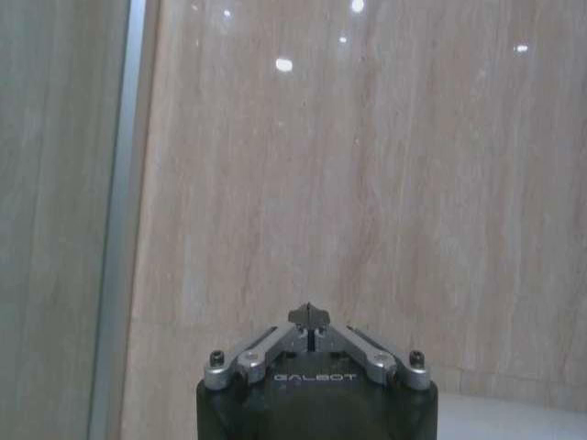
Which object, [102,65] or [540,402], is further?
[540,402]

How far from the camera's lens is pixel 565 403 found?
21.70 inches

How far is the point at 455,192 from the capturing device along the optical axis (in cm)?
54.2

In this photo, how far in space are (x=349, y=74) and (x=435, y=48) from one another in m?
0.166

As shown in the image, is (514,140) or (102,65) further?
(514,140)

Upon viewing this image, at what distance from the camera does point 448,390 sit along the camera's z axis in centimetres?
53.8

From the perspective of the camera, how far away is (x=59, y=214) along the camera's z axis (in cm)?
47.2

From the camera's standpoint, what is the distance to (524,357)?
54.9 centimetres

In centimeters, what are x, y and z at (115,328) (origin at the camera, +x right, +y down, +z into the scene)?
(-28.8, 12.4, 47.0)

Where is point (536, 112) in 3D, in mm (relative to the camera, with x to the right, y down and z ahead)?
(445, -156, 556)

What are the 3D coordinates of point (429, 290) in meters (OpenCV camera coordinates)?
(0.237, 0.089, 0.537)

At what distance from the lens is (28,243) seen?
46.7 cm

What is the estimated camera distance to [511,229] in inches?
21.56

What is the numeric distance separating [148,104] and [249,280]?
0.283m

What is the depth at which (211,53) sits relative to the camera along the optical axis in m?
0.528

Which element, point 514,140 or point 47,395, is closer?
point 47,395

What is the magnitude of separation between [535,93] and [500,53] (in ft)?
0.283

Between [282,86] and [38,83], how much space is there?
38.5cm

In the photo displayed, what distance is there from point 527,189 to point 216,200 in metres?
0.566

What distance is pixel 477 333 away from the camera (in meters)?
0.543

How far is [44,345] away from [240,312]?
298 millimetres
